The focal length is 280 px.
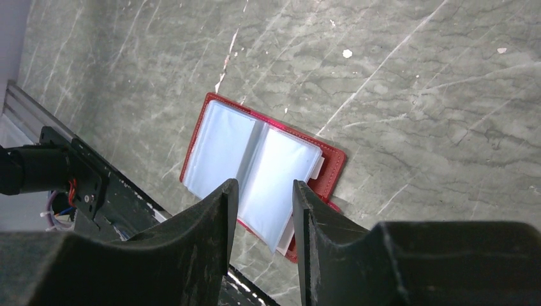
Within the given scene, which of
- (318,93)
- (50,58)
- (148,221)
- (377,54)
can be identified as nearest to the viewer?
(377,54)

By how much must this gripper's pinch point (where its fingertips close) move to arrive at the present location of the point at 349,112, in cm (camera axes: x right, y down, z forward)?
(6.4, -5.0, 6.9)

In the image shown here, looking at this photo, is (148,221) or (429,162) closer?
(429,162)

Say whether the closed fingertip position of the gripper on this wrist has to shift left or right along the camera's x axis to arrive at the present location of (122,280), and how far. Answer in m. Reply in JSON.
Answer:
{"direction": "left", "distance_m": 0.020}

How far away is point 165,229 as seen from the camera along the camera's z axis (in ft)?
0.27

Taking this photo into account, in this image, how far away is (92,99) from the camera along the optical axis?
0.41m

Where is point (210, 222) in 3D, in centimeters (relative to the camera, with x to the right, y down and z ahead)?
(-2.2, 2.4, 9.4)

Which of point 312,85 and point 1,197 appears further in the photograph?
point 1,197

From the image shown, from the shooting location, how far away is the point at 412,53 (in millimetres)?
196

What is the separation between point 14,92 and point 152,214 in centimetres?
46.3

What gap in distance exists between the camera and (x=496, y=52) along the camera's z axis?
0.17 meters

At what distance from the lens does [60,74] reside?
0.45 m

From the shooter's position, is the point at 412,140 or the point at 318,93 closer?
the point at 412,140

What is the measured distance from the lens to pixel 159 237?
0.244ft

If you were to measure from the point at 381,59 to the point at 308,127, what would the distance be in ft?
0.25

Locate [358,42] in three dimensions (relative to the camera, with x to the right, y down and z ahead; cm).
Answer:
(6.5, -8.5, 21.5)

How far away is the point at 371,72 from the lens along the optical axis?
210mm

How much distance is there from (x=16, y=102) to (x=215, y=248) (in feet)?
2.19

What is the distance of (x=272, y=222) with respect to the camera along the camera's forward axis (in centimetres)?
23.6

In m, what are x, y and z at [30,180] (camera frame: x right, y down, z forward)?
(-0.325, 0.038, 0.362)

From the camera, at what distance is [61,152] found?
0.41m

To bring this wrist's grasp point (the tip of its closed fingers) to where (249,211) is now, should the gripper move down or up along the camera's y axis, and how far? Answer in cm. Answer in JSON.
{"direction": "down", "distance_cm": 3.6}

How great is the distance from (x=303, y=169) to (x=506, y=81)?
0.469 ft

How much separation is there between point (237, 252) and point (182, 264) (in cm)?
22.1

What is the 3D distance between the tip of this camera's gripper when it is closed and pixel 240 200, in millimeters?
116

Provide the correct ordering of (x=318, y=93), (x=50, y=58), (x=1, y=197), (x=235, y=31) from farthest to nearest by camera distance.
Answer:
(x=1, y=197)
(x=50, y=58)
(x=235, y=31)
(x=318, y=93)

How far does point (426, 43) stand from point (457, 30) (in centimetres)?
1.9
